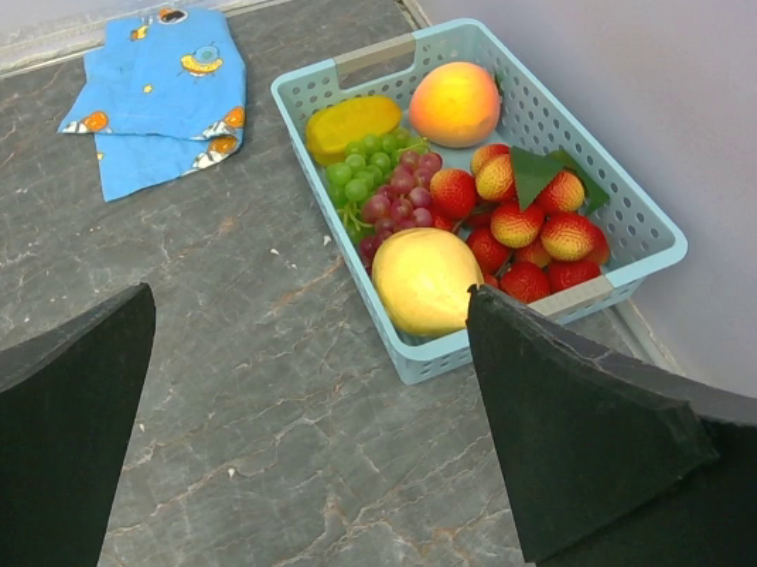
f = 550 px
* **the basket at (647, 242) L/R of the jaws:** right
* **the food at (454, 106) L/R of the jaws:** right
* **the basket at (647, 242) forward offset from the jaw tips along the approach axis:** 6.0 in
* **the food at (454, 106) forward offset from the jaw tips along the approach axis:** 12.1 in
